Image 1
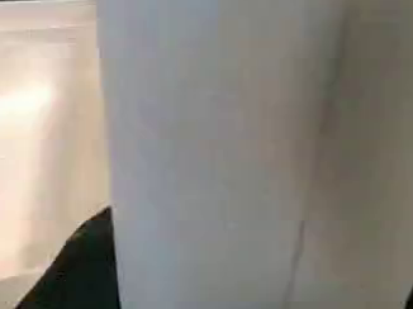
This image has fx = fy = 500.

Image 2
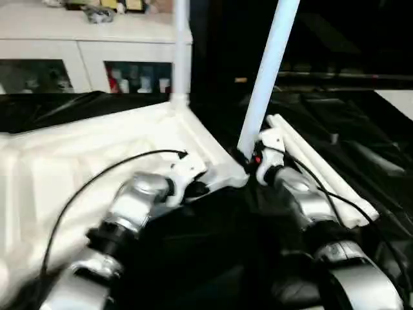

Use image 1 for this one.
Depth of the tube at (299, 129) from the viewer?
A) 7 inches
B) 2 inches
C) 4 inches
B)
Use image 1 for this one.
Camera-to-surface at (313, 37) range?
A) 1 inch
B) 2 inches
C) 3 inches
B)
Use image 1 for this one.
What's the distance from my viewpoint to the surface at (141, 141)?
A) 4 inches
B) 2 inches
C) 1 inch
B)
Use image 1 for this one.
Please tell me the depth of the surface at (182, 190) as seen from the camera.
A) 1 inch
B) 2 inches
B)
